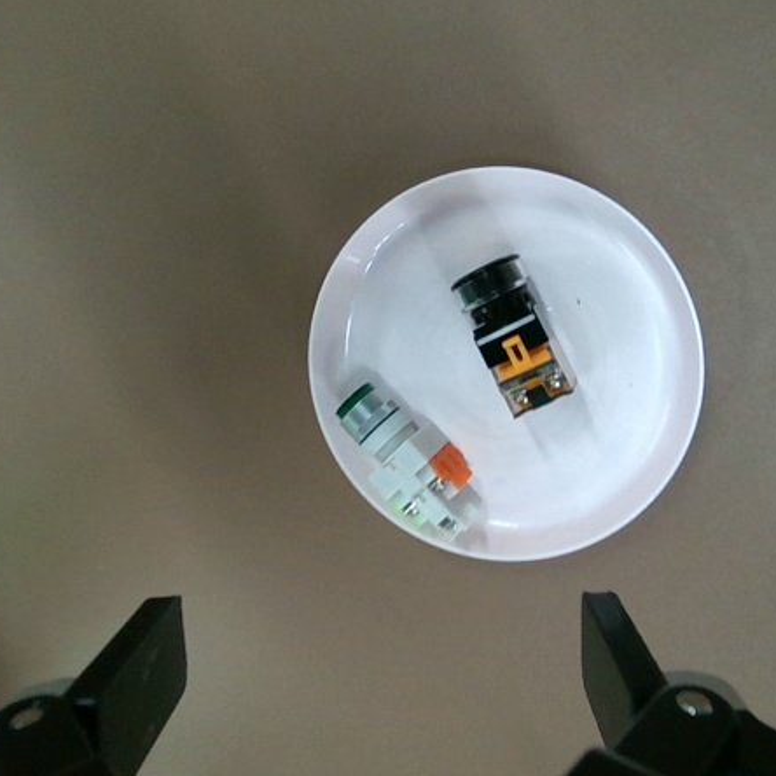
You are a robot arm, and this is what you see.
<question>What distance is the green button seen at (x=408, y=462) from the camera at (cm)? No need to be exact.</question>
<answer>~31 cm</answer>
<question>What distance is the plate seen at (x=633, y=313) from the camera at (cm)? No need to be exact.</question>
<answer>~31 cm</answer>
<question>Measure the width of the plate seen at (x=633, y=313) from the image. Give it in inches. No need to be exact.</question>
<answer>~7 in</answer>
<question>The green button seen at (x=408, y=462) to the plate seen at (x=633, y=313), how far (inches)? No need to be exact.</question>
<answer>~5 in</answer>
